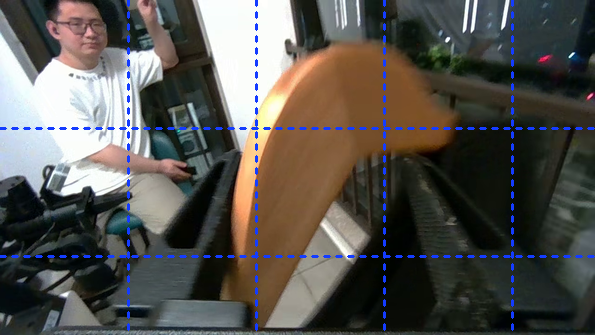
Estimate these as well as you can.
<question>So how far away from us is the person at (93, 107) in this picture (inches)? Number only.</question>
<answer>44.7</answer>
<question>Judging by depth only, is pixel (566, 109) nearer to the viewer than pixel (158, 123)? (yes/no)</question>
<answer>Yes</answer>
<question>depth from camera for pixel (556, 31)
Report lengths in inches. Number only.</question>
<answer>20.2</answer>
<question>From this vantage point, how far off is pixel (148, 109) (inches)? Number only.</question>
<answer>60.5</answer>
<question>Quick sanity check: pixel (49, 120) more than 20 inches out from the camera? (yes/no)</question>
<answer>Yes</answer>
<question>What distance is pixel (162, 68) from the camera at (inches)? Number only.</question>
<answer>54.4</answer>
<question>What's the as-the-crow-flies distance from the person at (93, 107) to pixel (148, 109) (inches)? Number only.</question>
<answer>16.0</answer>
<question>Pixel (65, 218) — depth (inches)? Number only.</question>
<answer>22.8</answer>
